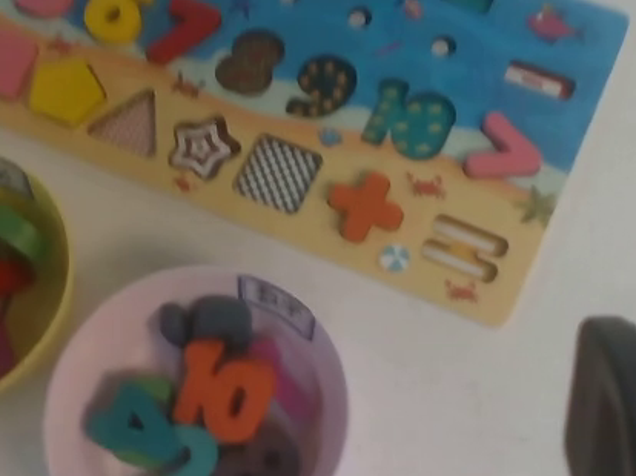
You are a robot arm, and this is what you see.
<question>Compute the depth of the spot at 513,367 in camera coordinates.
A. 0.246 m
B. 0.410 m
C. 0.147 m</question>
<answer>B</answer>
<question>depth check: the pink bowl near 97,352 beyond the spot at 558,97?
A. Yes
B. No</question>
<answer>B</answer>
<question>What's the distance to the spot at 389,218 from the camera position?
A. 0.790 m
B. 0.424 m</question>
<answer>B</answer>
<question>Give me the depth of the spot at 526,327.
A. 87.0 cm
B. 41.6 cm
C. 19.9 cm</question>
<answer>B</answer>
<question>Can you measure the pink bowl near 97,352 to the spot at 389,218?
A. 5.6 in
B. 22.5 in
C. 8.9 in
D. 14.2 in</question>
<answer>A</answer>
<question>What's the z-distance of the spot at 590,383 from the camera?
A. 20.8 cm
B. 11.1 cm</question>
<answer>B</answer>
